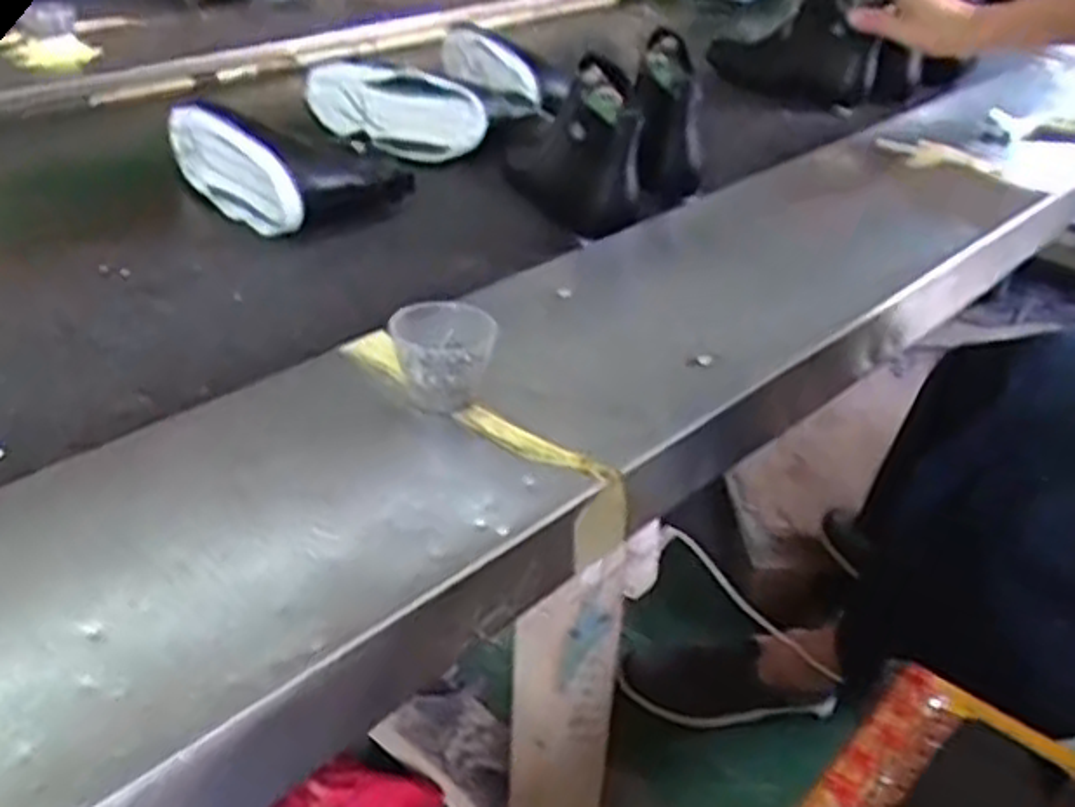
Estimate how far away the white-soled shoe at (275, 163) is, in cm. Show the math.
Edge pixels: (169, 110), (413, 189)
True span parallel to the image plane ≈ 24.9 cm
Span in the image = √((413 - 169)² + (189 - 110)²) = 256 px
Focal length ≈ 1020 px
Distance = focal length · true span / span in the image = 1020 · 24.9 / 256 = 99.2 cm
